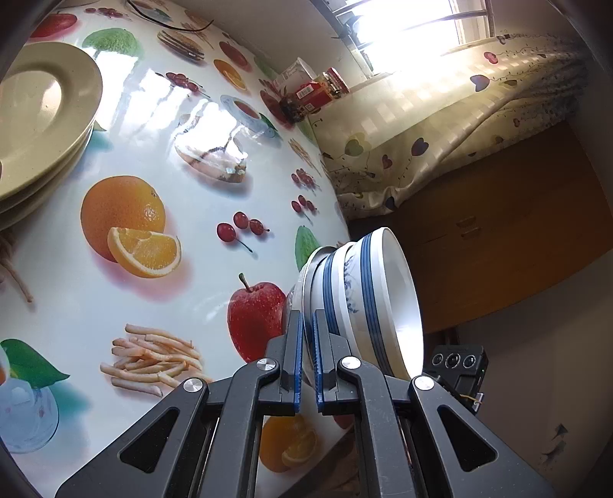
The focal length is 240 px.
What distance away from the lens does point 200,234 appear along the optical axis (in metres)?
0.171

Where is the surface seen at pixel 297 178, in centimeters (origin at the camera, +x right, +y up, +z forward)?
(-1.2, 12.0, 34.7)

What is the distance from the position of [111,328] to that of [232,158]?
0.204m

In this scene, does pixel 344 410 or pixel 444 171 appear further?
pixel 444 171

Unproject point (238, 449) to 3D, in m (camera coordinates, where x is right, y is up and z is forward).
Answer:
(-0.016, -0.048, 0.042)

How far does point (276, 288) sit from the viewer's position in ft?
0.751

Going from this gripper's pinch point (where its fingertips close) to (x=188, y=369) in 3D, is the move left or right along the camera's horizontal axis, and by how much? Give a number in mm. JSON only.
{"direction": "left", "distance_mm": 75}

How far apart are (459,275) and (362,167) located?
0.643 metres

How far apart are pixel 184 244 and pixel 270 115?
0.308 metres

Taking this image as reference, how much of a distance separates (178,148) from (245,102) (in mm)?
187

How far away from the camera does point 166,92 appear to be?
0.168 meters

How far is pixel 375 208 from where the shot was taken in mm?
698

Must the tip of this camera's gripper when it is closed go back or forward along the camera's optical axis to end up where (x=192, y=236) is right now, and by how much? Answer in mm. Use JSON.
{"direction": "forward", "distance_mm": 33}

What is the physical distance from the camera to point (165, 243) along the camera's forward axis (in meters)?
0.142

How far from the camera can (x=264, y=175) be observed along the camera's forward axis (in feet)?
0.905

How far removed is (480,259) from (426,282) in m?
0.277

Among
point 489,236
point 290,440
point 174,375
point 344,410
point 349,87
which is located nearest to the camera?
point 344,410

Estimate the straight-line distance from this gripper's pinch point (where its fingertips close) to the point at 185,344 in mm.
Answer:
80

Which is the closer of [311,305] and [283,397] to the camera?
[283,397]

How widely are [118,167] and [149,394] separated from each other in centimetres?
15.0

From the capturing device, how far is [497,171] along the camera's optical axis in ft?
2.482

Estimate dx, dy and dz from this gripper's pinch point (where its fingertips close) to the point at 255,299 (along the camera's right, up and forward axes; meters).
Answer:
(-0.043, -0.002, 0.069)

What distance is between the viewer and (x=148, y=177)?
0.140 metres

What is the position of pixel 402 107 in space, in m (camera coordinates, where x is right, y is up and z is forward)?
(0.260, 0.400, 0.497)

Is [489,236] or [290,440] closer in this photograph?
[290,440]

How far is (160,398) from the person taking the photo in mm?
101

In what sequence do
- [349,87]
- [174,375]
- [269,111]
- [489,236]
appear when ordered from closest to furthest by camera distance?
[174,375] < [269,111] < [349,87] < [489,236]
